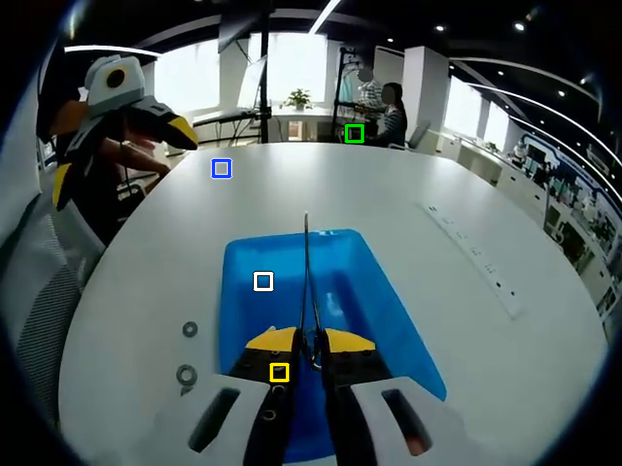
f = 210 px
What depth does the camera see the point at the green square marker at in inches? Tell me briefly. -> 81.1 inches or so.
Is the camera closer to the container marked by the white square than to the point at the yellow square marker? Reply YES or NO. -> NO
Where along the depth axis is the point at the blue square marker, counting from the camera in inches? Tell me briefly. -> Maybe 18.0 inches.
